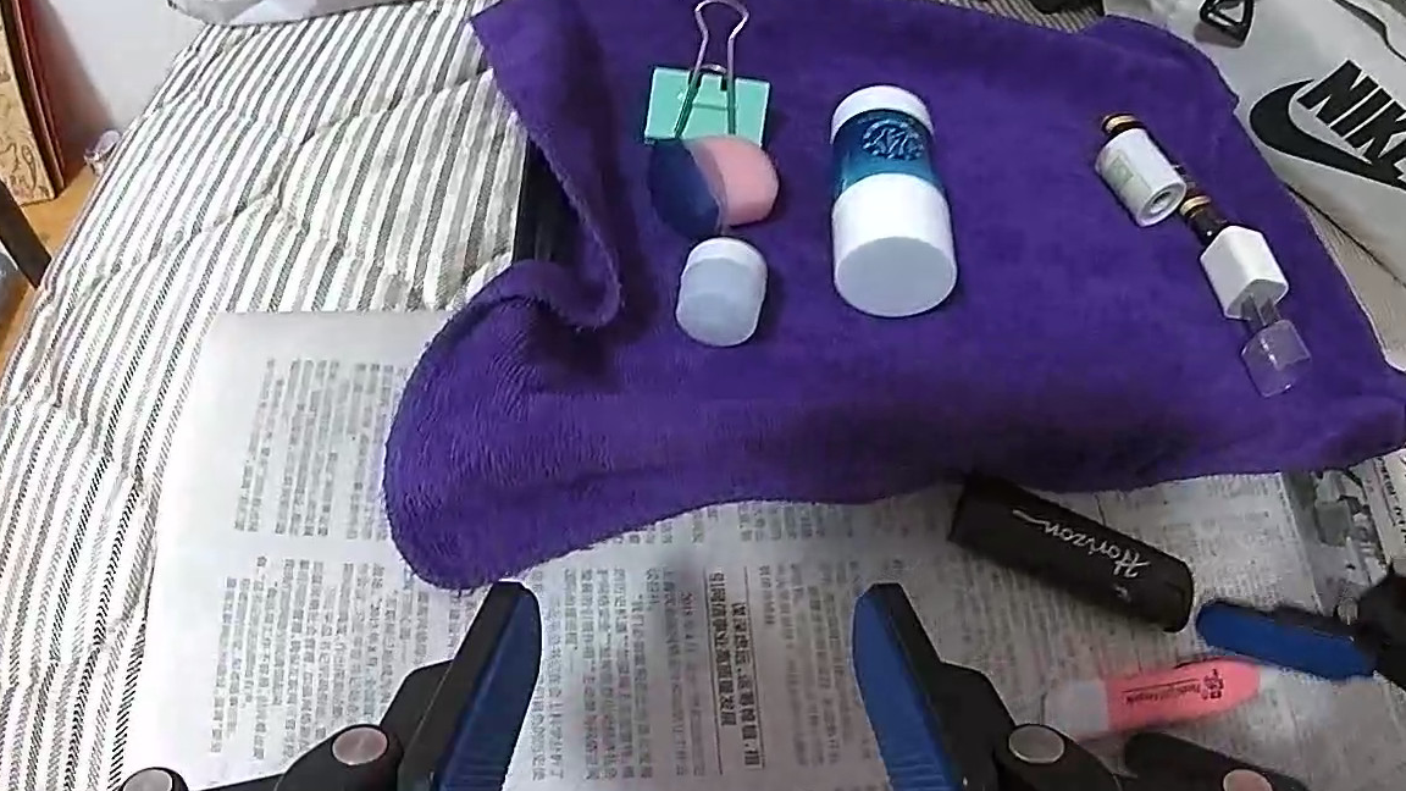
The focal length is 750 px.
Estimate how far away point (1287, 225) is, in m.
0.259
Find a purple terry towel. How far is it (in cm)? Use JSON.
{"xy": [953, 366], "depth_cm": 21.8}
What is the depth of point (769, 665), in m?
0.172
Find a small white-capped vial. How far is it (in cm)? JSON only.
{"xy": [1245, 275], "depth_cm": 23.7}
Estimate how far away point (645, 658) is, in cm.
17.0
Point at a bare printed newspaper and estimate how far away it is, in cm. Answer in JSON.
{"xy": [317, 491], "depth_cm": 17.8}
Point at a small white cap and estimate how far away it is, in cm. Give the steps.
Position in the image: (721, 291)
Endpoints: (711, 345), (732, 238)
Apparent size = √((732 - 711)² + (345 - 238)²) = 109 px
Real size ≈ 3.0 cm
Depth = focal length · real size / apparent size = 750 · 3.0 / 109 = 20.6 cm
